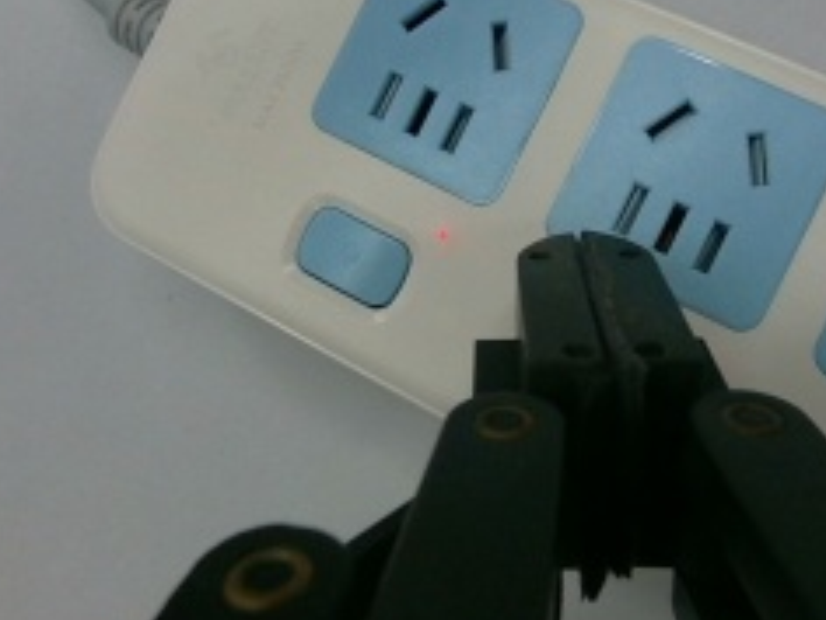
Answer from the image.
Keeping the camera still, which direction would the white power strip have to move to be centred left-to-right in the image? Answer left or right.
Right
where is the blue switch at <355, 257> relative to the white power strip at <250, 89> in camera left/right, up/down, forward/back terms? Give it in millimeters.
Right by 18 millimetres, down by 27 millimetres, back by 6 millimetres
